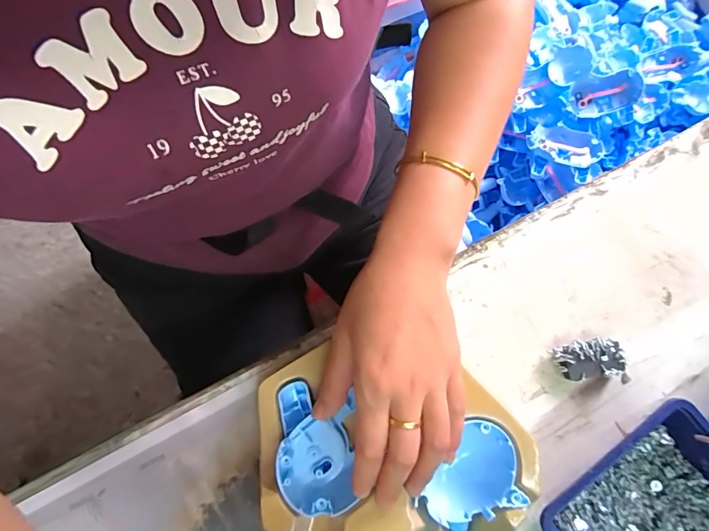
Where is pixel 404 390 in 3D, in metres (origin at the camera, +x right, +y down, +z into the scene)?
(0.030, 0.072, 0.238)

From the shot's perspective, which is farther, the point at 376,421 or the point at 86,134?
the point at 376,421

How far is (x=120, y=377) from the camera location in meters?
1.019

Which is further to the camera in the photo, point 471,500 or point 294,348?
point 294,348

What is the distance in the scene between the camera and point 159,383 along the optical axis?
1.007 metres

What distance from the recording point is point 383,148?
487mm

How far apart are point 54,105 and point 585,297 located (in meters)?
0.375

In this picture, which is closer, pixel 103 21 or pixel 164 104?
pixel 103 21

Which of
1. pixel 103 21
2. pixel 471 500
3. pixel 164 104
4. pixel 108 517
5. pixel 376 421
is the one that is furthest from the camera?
pixel 108 517

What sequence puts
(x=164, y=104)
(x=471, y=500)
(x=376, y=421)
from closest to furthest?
(x=164, y=104), (x=376, y=421), (x=471, y=500)

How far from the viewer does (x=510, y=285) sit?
1.149 ft

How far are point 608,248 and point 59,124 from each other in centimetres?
39.3

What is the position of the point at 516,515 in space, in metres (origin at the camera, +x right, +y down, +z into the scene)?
(0.111, 0.170, 0.273)

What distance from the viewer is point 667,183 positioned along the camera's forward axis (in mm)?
368

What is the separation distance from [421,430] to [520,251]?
0.191 m

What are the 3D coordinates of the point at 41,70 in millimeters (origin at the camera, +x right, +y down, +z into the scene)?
(-115, -73, 171)

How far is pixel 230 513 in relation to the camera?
0.318m

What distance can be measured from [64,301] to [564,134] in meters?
1.151

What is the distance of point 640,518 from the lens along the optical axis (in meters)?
0.292

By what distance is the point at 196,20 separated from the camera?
0.175 metres

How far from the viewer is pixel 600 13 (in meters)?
0.848

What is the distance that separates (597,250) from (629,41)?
2.550 ft

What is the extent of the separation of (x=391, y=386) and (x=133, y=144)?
17.5 cm
